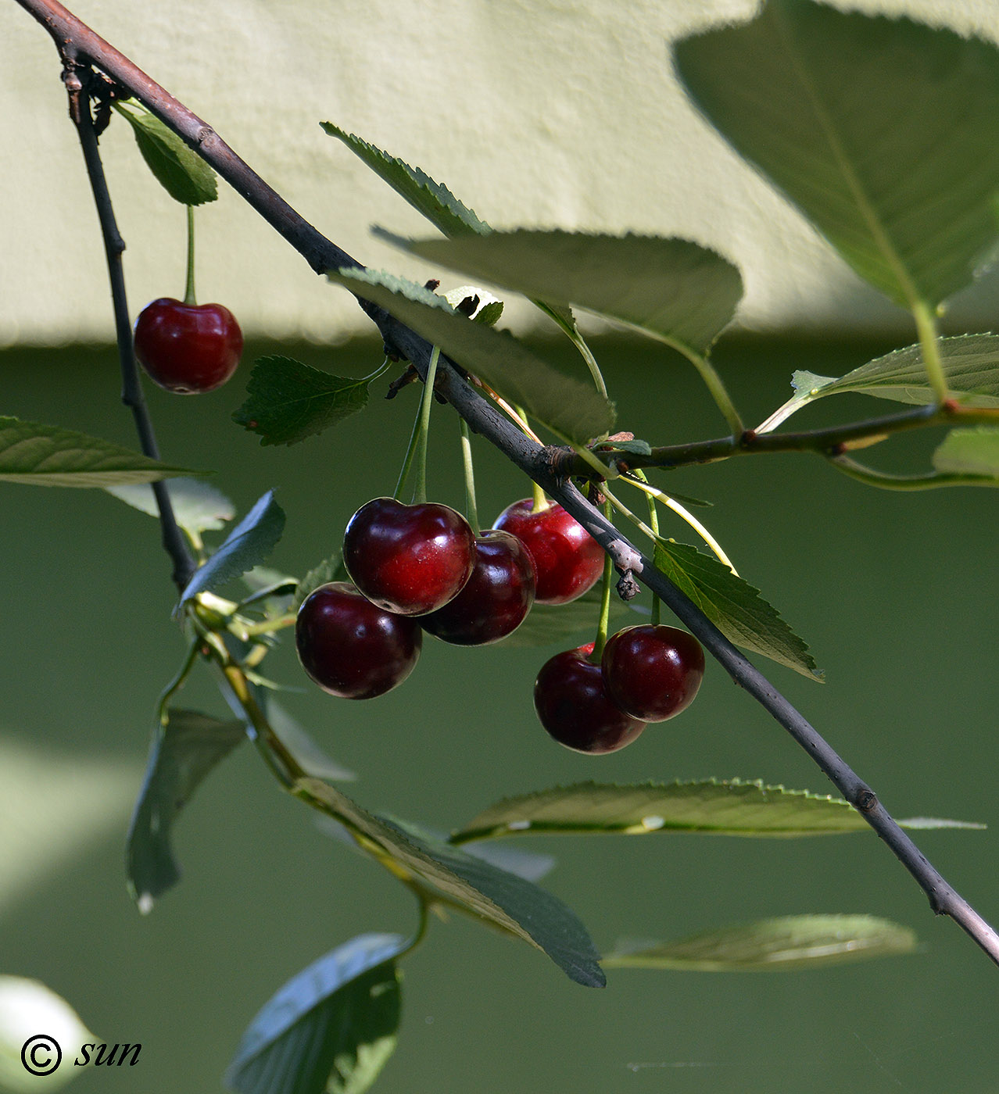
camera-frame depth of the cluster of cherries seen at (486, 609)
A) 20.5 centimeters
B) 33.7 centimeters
A) 20.5 centimeters
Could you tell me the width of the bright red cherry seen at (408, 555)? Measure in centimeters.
1.9 centimeters
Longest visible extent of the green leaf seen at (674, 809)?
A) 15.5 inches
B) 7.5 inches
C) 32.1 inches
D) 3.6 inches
D) 3.6 inches
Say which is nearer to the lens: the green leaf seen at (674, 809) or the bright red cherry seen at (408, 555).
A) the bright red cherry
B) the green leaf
A) the bright red cherry
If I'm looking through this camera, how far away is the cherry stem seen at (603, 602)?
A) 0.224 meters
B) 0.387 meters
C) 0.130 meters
A) 0.224 meters
